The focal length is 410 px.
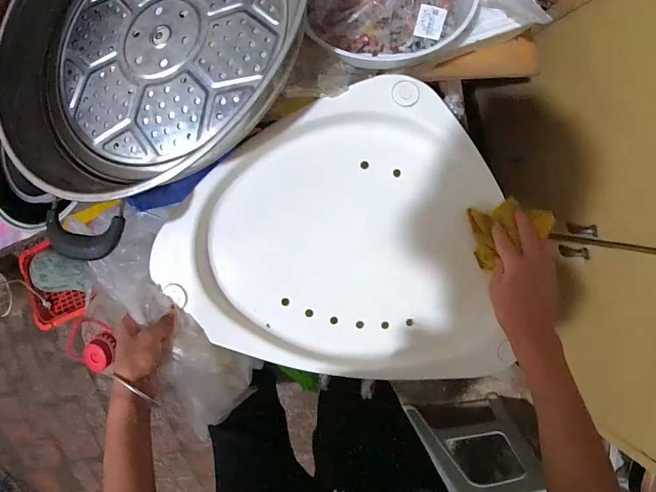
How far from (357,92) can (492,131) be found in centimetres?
65.0

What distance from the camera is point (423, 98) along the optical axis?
0.44 meters

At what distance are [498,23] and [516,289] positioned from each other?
0.34 m

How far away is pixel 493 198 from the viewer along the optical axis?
1.505ft

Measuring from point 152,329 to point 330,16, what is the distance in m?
0.38

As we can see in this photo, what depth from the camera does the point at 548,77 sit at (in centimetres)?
71.5

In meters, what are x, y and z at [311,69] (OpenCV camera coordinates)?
(-0.025, -0.180, 0.397)

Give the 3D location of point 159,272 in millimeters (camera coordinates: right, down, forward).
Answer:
(-195, 26, 445)

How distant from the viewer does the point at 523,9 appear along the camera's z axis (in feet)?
1.21

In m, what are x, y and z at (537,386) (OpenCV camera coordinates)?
(0.197, 0.135, 0.343)

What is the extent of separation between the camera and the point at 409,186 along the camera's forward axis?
0.48 meters

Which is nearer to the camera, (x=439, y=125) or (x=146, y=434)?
(x=146, y=434)

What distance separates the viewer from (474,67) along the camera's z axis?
0.55 meters

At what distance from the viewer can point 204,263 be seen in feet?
1.54

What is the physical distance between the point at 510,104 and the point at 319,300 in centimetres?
69.5

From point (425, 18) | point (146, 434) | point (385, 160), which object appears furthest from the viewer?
point (385, 160)

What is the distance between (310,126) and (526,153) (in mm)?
598

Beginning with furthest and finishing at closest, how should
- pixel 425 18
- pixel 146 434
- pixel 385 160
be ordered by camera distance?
pixel 385 160, pixel 425 18, pixel 146 434

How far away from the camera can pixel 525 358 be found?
0.36 metres

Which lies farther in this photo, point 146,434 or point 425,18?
point 425,18

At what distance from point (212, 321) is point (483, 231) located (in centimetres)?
33.3

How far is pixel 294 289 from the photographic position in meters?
0.49
